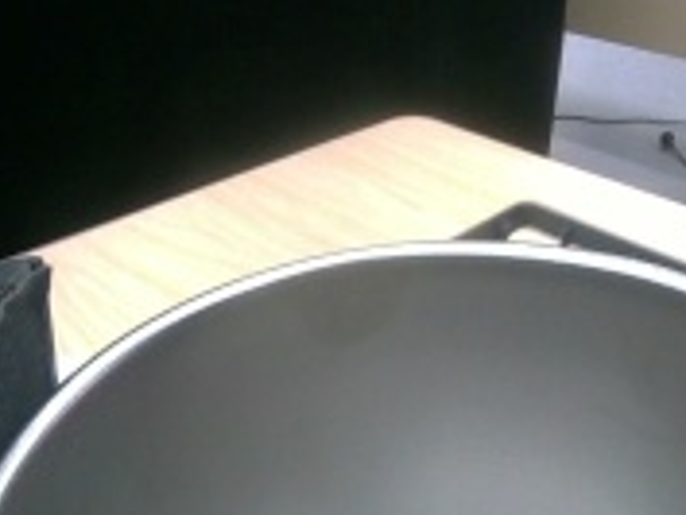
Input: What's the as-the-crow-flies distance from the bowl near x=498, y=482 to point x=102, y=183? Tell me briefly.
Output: About 42.5 inches apart.
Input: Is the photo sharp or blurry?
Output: It is fairly soft and blurry, without much fine detail.
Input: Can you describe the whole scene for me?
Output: A large round object with a dark grey surface and a pale rim fills the lower part of the view. It is in front of a light wood-grain tabletop with a rounded corner, and part of a dark frame-like object shows behind the rim. The background is mostly black, with a paler area and a thin dark cord at the right.
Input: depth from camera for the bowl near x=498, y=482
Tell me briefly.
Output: Roughly 3.9 inches.
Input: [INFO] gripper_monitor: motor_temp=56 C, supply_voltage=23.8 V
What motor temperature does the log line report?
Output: 56 C
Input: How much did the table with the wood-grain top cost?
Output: Can't tell from a photo.
